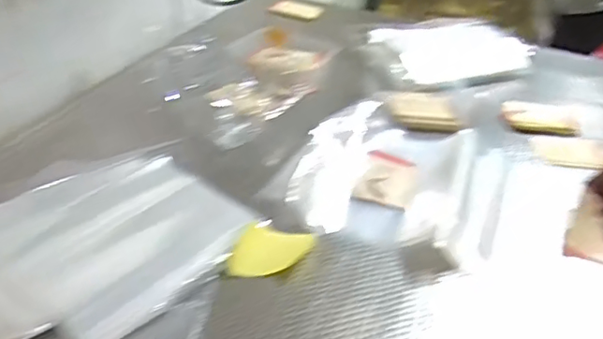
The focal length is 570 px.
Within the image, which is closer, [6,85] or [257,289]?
[257,289]

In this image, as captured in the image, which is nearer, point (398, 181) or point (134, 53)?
point (398, 181)

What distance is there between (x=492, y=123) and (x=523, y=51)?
1.225 feet

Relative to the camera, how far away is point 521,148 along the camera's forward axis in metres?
1.110

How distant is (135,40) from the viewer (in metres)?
1.190

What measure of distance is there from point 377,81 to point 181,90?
42.0cm

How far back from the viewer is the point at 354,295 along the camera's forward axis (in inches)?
29.66

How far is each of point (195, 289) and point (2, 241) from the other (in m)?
0.269

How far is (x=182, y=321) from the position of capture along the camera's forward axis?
26.88 inches

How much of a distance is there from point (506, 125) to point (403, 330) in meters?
0.595

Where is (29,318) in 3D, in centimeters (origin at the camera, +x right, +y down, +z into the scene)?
(-31.4, 17.3, 66.4)

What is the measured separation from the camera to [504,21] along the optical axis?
269.7 centimetres

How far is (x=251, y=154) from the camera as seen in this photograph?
3.382 ft

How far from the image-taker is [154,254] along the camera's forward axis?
2.599 feet

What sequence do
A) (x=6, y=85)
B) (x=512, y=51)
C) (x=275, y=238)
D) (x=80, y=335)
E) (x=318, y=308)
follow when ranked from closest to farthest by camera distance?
(x=80, y=335) → (x=318, y=308) → (x=275, y=238) → (x=6, y=85) → (x=512, y=51)

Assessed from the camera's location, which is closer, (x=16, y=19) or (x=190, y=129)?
(x=16, y=19)

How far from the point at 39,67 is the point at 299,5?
2.744 ft

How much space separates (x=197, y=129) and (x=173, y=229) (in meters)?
0.295

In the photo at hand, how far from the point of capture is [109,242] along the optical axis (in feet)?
2.650

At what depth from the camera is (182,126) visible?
1083 millimetres

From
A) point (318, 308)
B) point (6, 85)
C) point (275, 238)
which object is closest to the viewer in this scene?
point (318, 308)

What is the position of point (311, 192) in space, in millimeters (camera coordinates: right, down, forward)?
(15, 34, 863)

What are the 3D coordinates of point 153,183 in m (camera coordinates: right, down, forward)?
(-0.231, 0.021, 0.895)
